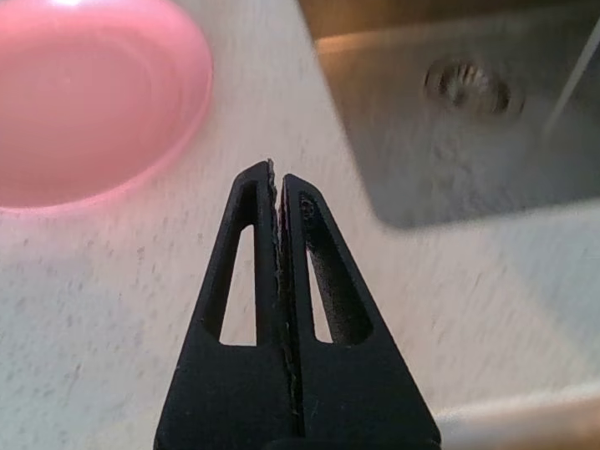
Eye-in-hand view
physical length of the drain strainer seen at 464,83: 113 mm
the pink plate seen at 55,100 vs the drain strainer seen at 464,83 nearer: The pink plate
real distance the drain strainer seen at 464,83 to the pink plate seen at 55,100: 491 mm
